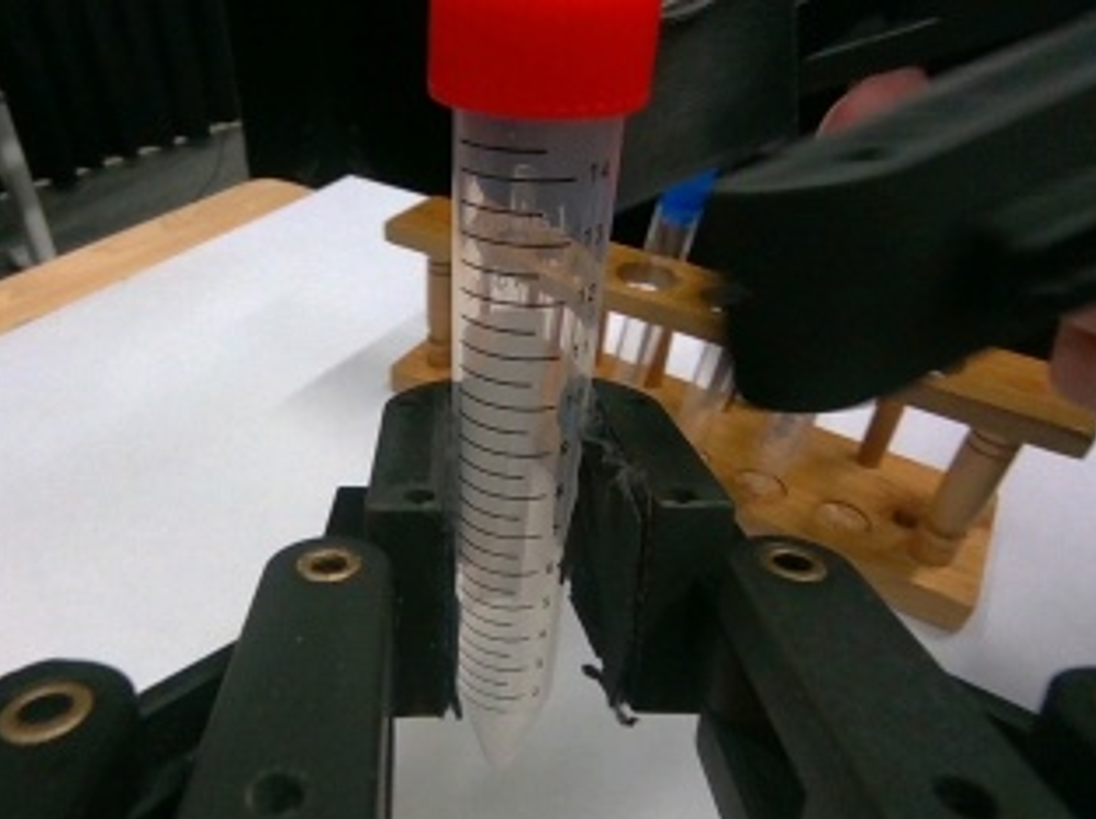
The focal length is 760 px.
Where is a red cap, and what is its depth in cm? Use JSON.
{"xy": [540, 61], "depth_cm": 6.0}
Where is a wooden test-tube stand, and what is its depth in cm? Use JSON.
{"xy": [894, 512], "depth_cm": 28.0}
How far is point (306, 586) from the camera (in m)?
0.067
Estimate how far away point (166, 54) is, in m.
2.193
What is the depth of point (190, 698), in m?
0.069
